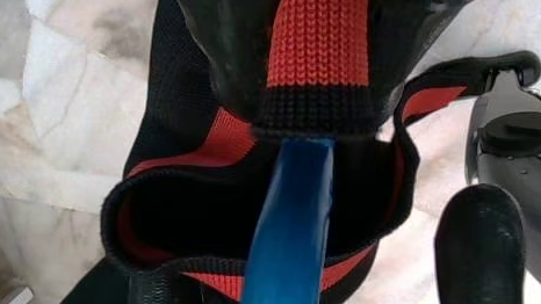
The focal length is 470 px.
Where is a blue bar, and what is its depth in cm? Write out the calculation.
Position in the image: (280, 298)
Edge pixels: (243, 287), (318, 296)
Apparent span = sqrt((318 - 243)^2 + (296 - 287)^2) = 76 px
True span: about 1.1 cm
Depth = focal length * true span / apparent span = 470 * 1.1 / 76 = 6.8 cm
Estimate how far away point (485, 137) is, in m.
0.452
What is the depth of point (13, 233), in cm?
109.6
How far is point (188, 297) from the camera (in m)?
0.114
